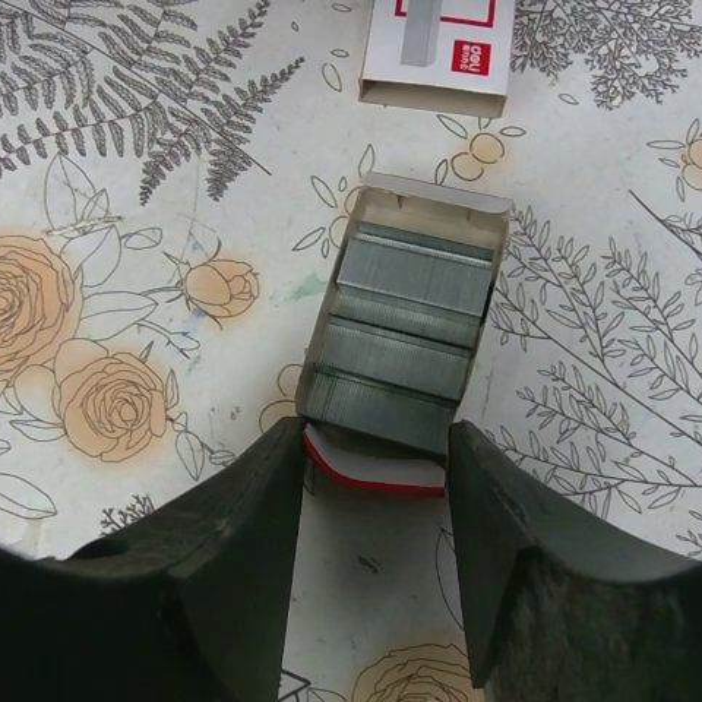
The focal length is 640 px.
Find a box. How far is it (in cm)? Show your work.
Position in the image: (439, 40)
Edge pixels: (365, 44), (509, 60)
Size in pixels = √((509 - 365)² + (60 - 44)²) = 145 px
Actual size ≈ 3.8 cm
Distance from the camera = focal length × actual size / size in pixels = 640 × 3.8 / 145 = 16.8 cm
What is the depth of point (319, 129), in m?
0.173
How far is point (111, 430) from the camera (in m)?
0.153
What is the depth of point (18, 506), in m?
0.149
